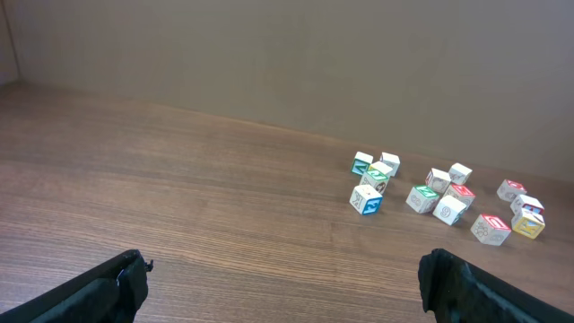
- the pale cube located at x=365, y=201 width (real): 4.7 cm
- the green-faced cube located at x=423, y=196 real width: 4.1 cm
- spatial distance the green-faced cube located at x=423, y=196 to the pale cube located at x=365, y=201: 10.3 cm
